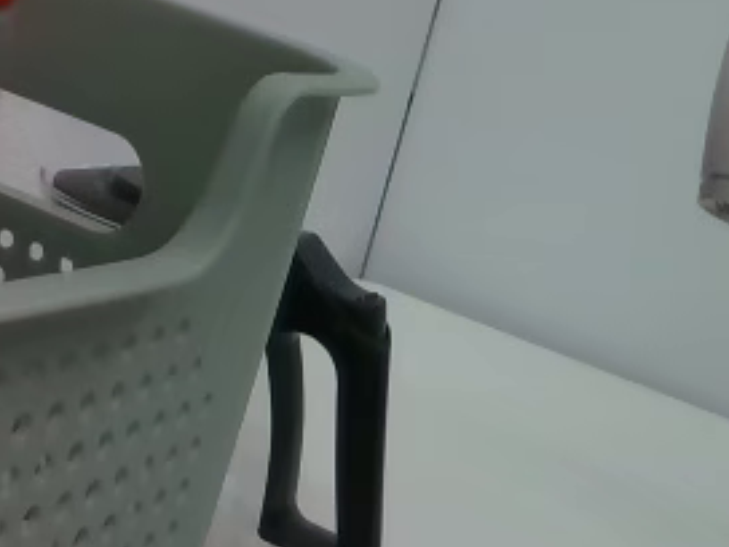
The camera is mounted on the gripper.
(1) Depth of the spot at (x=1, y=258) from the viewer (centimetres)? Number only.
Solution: 44.1
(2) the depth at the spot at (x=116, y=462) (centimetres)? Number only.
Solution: 32.7
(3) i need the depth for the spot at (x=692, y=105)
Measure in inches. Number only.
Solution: 35.3
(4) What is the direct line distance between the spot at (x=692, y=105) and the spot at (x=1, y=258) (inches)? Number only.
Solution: 21.3
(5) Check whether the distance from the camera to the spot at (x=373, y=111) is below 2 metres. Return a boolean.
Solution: true
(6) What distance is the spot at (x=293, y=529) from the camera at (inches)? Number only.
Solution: 21.1
